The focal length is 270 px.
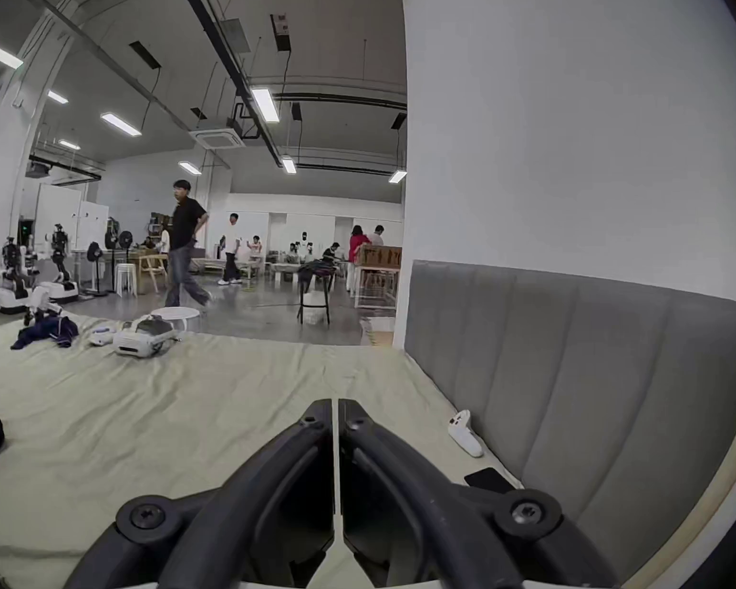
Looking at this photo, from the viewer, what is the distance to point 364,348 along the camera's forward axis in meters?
1.094

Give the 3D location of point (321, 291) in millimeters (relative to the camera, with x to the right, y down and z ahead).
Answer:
(-585, -32, 3364)

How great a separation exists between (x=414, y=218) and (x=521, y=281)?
94.7 centimetres

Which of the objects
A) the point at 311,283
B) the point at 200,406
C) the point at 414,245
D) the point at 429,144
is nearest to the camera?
the point at 200,406

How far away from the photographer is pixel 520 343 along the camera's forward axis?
0.453 meters

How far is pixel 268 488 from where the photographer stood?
54 mm

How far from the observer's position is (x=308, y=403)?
24.65 inches

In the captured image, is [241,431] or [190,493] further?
[241,431]

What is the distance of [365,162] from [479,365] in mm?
7529

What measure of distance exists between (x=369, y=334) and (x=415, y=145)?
2.042m

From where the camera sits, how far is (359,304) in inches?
180.79

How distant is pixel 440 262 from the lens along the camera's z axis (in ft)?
2.881

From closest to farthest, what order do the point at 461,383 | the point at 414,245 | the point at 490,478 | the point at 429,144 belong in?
1. the point at 490,478
2. the point at 461,383
3. the point at 429,144
4. the point at 414,245

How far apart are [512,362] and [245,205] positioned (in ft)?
23.643

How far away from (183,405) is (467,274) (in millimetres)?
763

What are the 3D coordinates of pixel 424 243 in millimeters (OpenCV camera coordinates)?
(250, -221, 1167)

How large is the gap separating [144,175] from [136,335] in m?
8.228

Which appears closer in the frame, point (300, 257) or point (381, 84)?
point (381, 84)

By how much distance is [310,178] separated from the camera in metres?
6.624

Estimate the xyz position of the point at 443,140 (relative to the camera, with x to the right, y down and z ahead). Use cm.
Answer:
(31.5, -60.2, 94.2)

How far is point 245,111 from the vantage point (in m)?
4.455

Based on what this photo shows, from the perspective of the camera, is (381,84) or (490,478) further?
(381,84)

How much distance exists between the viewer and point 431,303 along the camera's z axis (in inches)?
34.74
